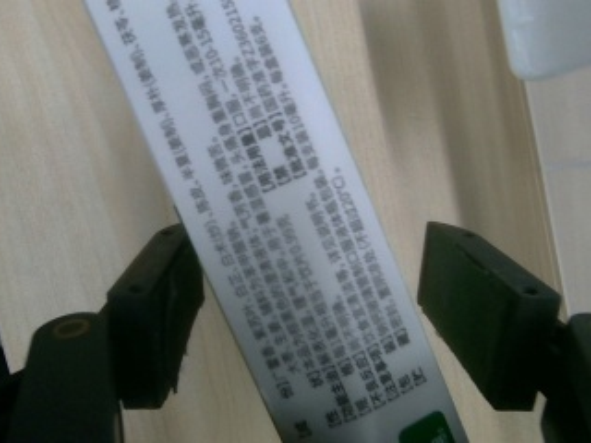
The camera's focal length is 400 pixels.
Input: Kindly provide the distance between the box at (253, 167) and the point at (573, 167). Measure in mm. Answer in a sentence.
Output: The straight-line distance between the box at (253, 167) and the point at (573, 167) is 160 mm.
Input: Which of these is closer to the viewer: the box at (253, 167) or the point at (573, 167)? Answer in a sentence.
Output: Of the point at (573, 167) and the box at (253, 167), the one nearer the lens is the box at (253, 167).
Input: Please report the distance between the lens and the point at (253, 408). Measure in mm. Answer in a sentence.
Output: Seen from the camera, the point at (253, 408) lies at a depth of 163 mm.
Input: Next, the distance between the point at (58, 91) and the point at (253, 408). Measure in mm. Answer in a sentence.
Output: The direct distance between the point at (58, 91) and the point at (253, 408) works out to 143 mm.
Input: Using depth, how far is the point at (551, 222) from the point at (106, 111)? Measure in mm. Answer in a sentence.
Output: The Euclidean distance from the point at (551, 222) to the point at (106, 111) measures 179 mm.
Input: I need to know which of the point at (366, 213) and the point at (34, 299) is farther from the camera. Answer in a sentence.
Output: Measured from the camera, the farther of the point at (366, 213) and the point at (34, 299) is the point at (34, 299).
